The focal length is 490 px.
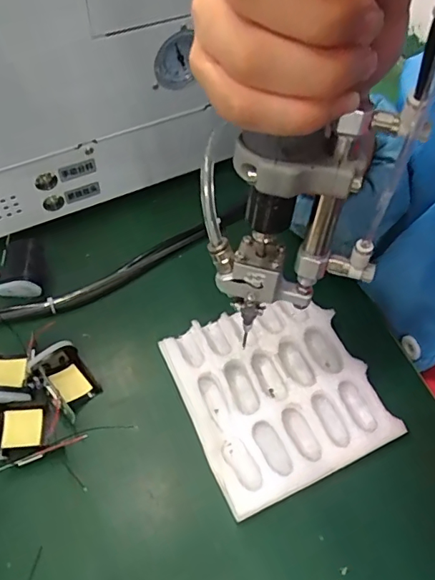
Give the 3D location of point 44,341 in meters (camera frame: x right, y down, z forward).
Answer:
(-0.129, 0.039, 0.367)

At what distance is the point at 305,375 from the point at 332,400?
2.8cm

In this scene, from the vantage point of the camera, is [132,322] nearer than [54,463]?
No

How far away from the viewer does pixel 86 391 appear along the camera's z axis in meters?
0.353

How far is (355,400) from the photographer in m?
0.353

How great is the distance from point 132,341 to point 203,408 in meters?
0.080

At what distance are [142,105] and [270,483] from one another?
0.283 metres

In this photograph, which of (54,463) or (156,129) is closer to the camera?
(54,463)

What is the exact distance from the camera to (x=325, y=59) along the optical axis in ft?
0.528

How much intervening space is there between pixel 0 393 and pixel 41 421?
0.110 ft

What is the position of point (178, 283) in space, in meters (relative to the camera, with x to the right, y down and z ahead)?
(-0.032, -0.005, 0.405)

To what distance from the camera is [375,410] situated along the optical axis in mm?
338

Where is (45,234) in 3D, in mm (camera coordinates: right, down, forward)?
(-145, -46, 412)

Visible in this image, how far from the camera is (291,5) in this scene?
0.493 ft

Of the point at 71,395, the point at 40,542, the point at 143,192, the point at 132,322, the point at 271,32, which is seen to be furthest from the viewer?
the point at 143,192

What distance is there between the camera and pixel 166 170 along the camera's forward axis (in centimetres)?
42.9

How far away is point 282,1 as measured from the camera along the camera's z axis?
150 mm

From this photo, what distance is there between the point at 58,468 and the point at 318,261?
22.0 centimetres

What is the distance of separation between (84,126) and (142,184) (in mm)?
84

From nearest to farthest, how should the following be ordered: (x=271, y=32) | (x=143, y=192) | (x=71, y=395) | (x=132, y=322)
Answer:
1. (x=271, y=32)
2. (x=71, y=395)
3. (x=132, y=322)
4. (x=143, y=192)

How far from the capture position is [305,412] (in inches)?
13.29

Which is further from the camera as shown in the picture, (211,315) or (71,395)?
(211,315)

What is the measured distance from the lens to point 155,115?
380 mm
